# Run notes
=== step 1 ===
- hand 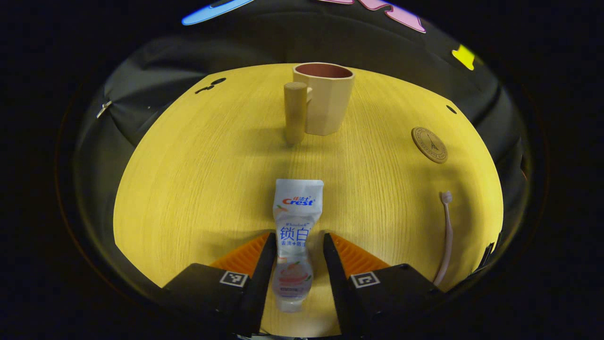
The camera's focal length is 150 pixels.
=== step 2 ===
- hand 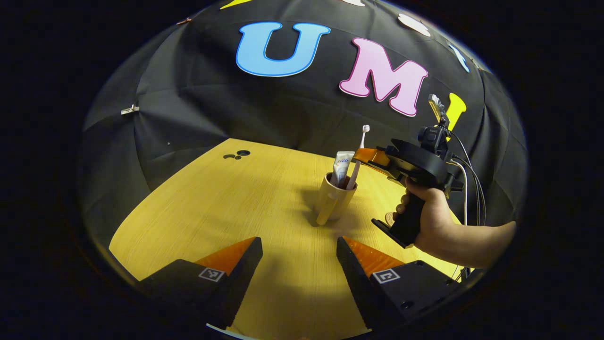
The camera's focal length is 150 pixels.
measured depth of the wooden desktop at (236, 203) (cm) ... 32.6
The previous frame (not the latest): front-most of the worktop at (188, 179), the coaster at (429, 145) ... worktop
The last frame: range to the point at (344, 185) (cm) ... 33.4
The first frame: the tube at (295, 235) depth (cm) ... 12.4
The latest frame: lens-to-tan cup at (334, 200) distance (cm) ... 26.5
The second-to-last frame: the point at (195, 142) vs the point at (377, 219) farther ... point at (195, 142)
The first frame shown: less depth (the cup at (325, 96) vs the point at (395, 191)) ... cup at (325, 96)
